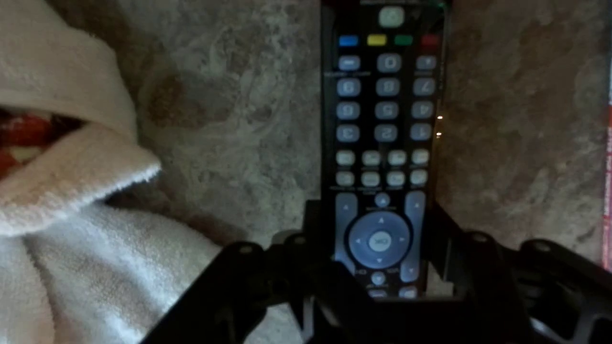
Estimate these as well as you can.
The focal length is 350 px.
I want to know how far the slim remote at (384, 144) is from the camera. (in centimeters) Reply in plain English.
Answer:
From where the picture was taken, the slim remote at (384, 144) is about 12.9 cm away.
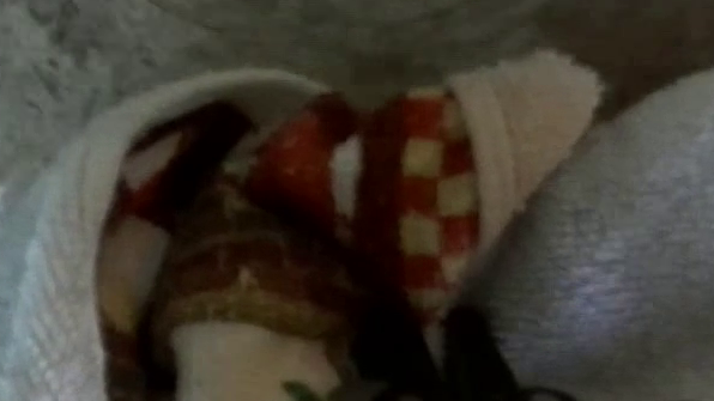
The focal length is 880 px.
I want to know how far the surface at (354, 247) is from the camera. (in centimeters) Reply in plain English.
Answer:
From where the picture was taken, the surface at (354, 247) is about 14.9 cm away.
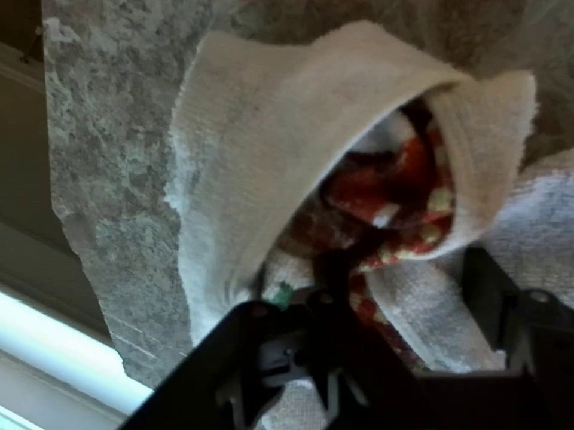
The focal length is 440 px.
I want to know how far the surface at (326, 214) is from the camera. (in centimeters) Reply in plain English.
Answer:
From where the picture was taken, the surface at (326, 214) is about 13.9 cm away.
